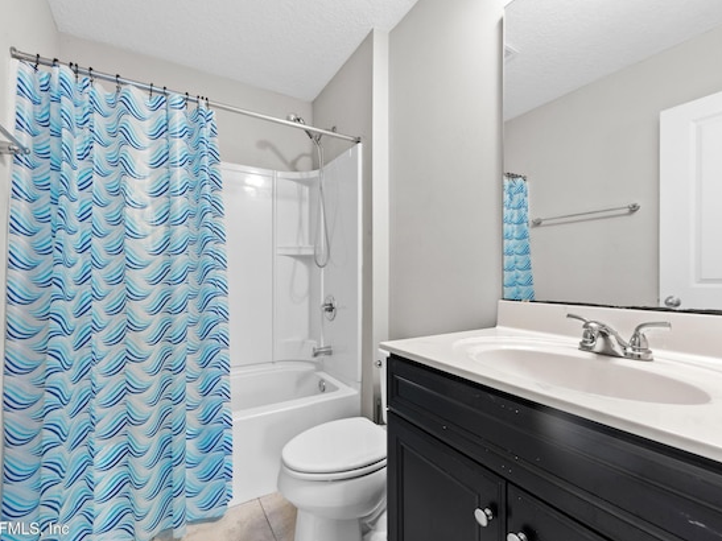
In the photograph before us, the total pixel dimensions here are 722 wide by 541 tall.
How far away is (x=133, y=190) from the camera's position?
1.34m

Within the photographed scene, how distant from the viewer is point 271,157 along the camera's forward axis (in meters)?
2.36

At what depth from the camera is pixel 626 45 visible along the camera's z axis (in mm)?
950

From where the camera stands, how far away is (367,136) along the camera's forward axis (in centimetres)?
179

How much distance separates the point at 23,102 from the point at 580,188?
194 cm

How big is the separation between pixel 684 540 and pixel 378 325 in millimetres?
1355

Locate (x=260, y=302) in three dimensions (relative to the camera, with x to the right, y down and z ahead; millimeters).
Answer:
(-716, 230, 2292)

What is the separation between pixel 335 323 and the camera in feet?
6.84

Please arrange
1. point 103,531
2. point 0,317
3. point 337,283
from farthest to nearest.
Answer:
point 337,283, point 103,531, point 0,317

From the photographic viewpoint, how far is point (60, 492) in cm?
112

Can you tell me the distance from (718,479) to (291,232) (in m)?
2.28

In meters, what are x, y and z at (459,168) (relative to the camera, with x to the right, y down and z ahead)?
(0.40, -0.42, 1.38)

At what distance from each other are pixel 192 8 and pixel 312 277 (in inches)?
65.2

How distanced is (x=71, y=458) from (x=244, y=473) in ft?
2.29

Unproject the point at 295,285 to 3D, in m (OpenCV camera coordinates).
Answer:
(-0.50, 0.11, 2.43)

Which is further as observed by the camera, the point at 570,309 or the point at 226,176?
the point at 226,176

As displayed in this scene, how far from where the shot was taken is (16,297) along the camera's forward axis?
1.10m

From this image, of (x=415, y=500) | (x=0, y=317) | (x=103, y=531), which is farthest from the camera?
(x=103, y=531)

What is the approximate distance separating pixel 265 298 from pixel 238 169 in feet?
2.96

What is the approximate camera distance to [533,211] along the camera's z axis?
117cm

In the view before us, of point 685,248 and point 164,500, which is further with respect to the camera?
point 164,500

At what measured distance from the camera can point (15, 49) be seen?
112 cm
